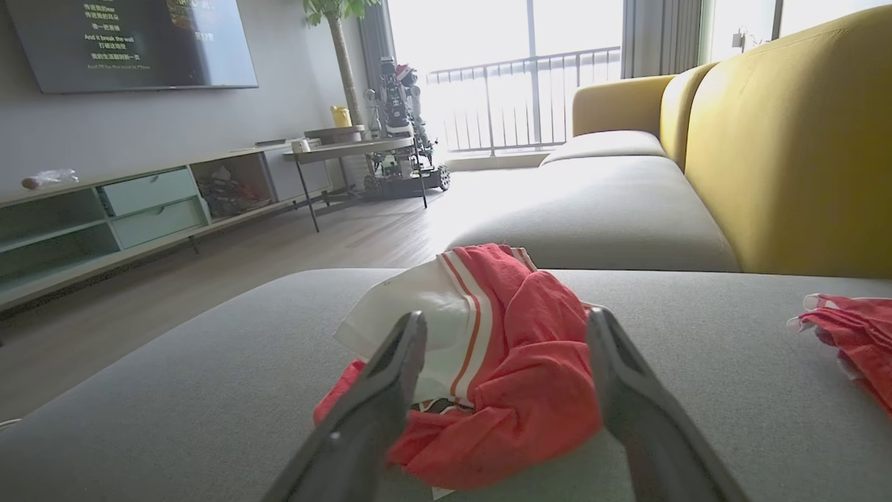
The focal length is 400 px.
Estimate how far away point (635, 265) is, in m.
0.712
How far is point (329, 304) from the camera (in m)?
0.527
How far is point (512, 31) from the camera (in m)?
3.714
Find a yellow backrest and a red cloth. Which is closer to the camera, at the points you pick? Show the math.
Yellow backrest: pixel (853, 141), depth ≈ 51.5 cm
Red cloth: pixel (461, 448), depth ≈ 22.6 cm
Comparison: 22.6 < 51.5
Answer: red cloth
